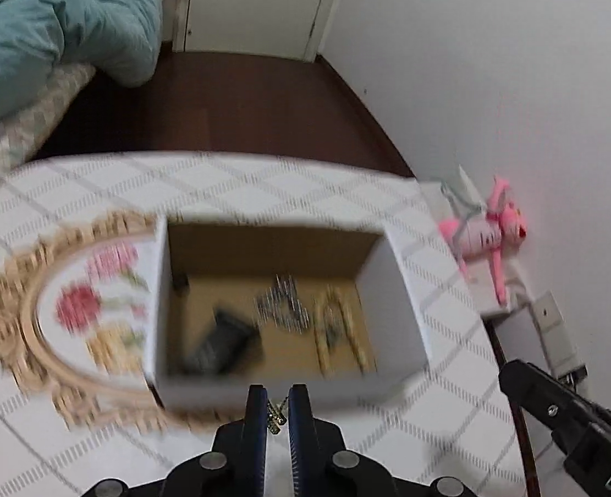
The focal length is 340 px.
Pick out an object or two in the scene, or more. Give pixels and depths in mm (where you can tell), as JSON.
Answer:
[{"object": "table", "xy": [51, 460], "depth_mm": 148}, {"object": "gold floral emblem", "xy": [73, 317], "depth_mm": 223}, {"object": "open white cardboard box", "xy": [403, 311], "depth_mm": 240}, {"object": "small gold earring", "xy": [274, 418]}]

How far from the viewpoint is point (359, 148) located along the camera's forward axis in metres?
1.43

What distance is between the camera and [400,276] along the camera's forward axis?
25.0 cm

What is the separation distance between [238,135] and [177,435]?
1.21 m

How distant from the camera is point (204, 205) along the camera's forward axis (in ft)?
1.11

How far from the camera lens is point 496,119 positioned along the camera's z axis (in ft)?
2.70

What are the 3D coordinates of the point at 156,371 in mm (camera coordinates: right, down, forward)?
(-79, 64, 158)

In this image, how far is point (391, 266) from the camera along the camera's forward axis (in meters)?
0.26

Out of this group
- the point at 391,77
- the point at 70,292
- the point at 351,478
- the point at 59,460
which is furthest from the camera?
the point at 391,77

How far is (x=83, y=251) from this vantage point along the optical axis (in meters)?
0.26

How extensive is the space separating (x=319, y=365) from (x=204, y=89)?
156.7cm

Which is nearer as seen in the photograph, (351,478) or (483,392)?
(351,478)

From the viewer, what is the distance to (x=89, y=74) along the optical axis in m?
0.64

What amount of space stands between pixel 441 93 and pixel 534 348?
2.833ft

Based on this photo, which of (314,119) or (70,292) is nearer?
(70,292)

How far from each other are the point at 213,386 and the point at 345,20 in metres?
2.12

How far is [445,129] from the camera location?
104.5cm

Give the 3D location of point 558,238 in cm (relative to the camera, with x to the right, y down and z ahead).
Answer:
(61.4, -5.5, 65.3)
